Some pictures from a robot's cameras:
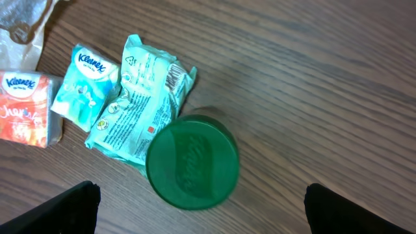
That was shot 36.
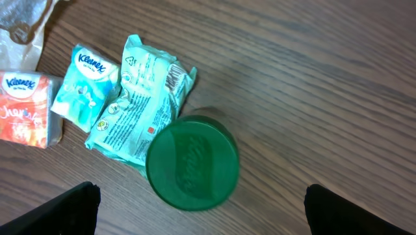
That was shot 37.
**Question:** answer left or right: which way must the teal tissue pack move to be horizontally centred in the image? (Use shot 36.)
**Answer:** Right.

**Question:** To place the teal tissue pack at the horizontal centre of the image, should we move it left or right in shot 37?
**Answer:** Right.

